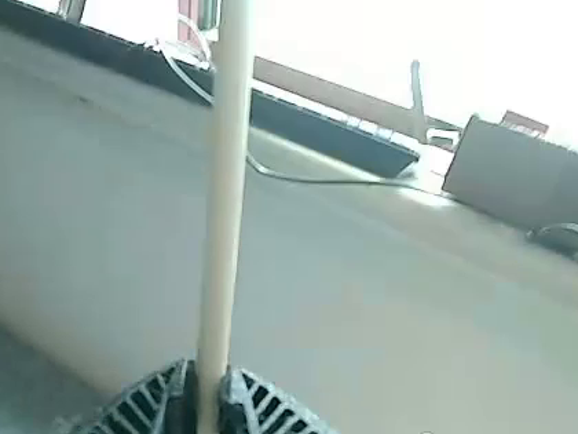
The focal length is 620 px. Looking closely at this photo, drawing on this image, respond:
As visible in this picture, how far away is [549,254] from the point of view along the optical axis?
0.373m

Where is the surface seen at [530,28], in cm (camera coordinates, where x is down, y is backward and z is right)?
(-21.0, -73.6, 27.0)

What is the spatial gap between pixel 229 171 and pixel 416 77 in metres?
0.661

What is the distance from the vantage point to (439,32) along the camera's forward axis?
79.4 cm

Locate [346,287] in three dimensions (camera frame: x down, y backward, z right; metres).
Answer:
(0.051, -0.454, 0.042)

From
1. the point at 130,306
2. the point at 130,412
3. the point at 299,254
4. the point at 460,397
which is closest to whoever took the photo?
the point at 130,412

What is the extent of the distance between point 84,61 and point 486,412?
0.413 meters

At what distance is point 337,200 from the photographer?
16.89 inches

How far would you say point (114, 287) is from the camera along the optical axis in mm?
552

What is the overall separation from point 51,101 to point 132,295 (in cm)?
19.6

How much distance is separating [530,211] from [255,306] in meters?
0.214

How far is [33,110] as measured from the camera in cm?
58.3

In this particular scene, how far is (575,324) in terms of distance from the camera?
1.266 ft

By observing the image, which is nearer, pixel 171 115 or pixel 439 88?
pixel 171 115

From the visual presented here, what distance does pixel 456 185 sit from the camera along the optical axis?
0.404 metres

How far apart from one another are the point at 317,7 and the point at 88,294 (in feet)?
1.695

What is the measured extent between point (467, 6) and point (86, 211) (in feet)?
1.648

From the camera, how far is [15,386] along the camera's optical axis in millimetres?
529

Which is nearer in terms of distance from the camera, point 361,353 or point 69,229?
point 361,353

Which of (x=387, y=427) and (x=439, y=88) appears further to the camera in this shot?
(x=439, y=88)

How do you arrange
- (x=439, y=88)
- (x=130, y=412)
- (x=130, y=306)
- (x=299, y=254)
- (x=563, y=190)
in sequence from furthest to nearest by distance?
1. (x=439, y=88)
2. (x=130, y=306)
3. (x=299, y=254)
4. (x=563, y=190)
5. (x=130, y=412)

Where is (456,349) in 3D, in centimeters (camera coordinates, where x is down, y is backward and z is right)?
(8.9, -42.2, 11.3)

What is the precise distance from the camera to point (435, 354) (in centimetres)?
42.8
